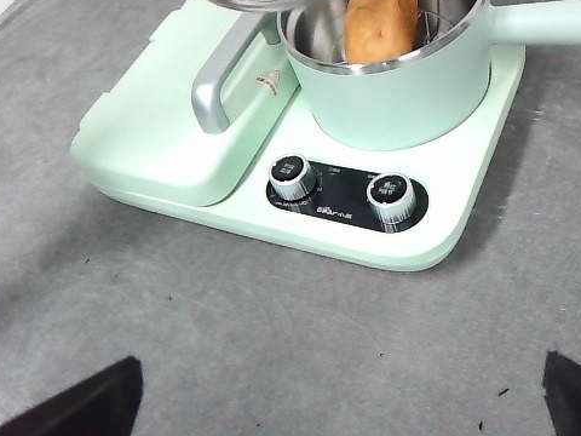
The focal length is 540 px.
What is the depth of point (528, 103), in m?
0.496
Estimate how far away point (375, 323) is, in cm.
41.5
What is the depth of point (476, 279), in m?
0.415
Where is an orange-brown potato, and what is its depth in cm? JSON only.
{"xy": [383, 12], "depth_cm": 39.1}
